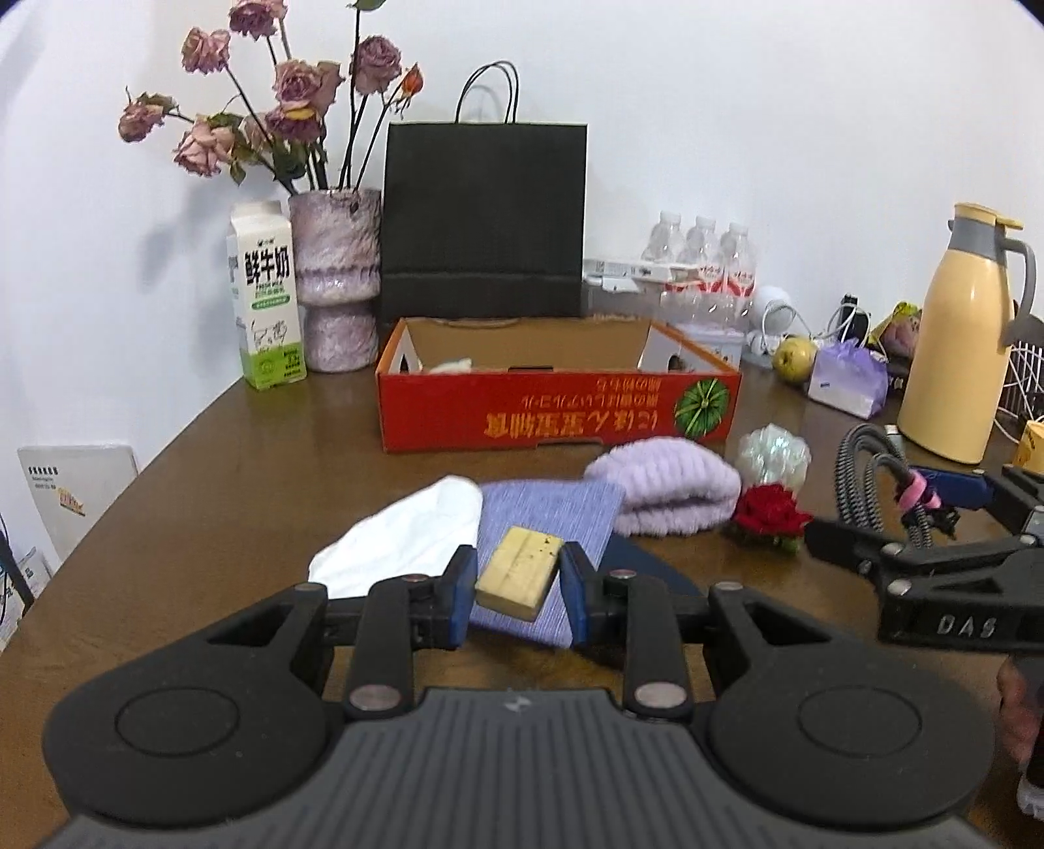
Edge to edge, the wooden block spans 20 mm.
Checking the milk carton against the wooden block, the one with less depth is the wooden block.
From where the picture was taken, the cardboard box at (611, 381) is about 405 mm away.
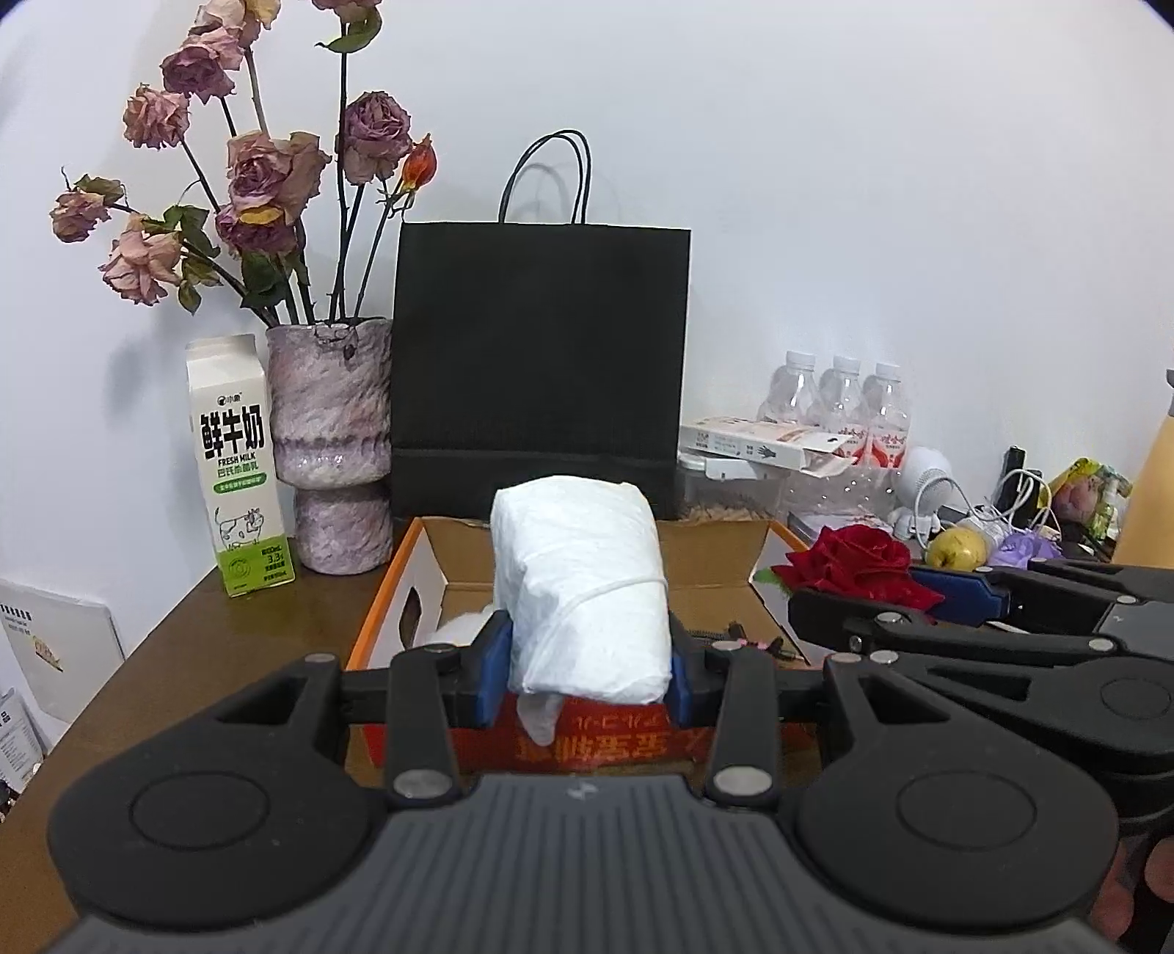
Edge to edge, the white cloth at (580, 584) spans 38 mm.
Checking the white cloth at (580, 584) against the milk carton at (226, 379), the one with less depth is the white cloth.
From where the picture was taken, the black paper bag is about 450 mm away.
